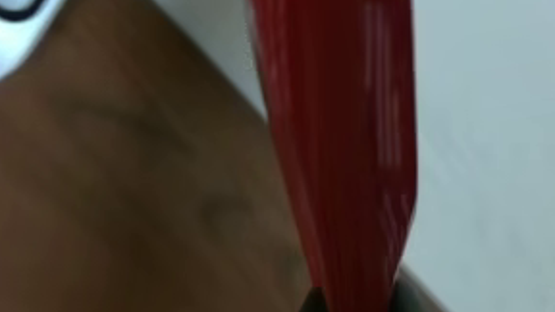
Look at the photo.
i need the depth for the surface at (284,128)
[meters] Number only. 0.083
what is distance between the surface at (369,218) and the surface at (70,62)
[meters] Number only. 0.385
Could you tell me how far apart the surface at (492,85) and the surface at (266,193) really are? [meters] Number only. 0.227
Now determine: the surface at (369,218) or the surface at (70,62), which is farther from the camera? surface at (70,62)
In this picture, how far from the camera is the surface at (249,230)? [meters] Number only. 0.521
